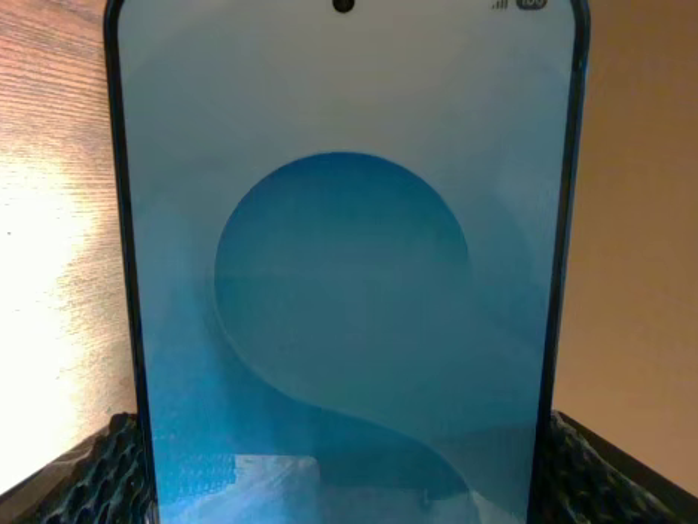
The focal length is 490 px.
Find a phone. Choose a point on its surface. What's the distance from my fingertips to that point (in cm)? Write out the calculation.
Where the fingertips would meet: at (341, 439), depth ≈ 9.5 cm
Phone: at (347, 131), depth ≈ 7.8 cm
Ahead = object depth − fingertip depth = 7.8 − 9.5 = -1.7 cm
Right of the fingertips ≈ 0.1 cm
Down from the fingertips ≈ -5.6 cm
Total distance = √(ahead² + right² + down²) = √((-1.7)² + 0.1² + (-5.6)²) = 5.9 cm
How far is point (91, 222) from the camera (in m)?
0.23
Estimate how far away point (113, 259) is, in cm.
25.9
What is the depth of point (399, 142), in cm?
7.9
